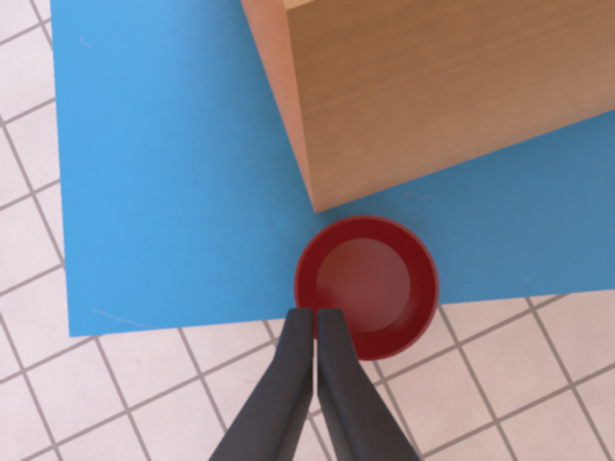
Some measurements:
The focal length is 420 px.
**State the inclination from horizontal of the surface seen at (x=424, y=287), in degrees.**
Roughly 55 deg.

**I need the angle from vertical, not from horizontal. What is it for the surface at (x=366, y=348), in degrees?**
Roughly 33 deg.

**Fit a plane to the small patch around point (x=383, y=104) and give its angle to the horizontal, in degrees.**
Roughly 90 deg.

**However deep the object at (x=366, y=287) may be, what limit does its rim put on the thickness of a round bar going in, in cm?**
Roughly 5.0 centimeters.

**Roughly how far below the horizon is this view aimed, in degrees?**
Roughly 86 deg.

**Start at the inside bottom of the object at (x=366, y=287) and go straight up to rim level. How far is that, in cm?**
Roughly 1.1 centimeters.

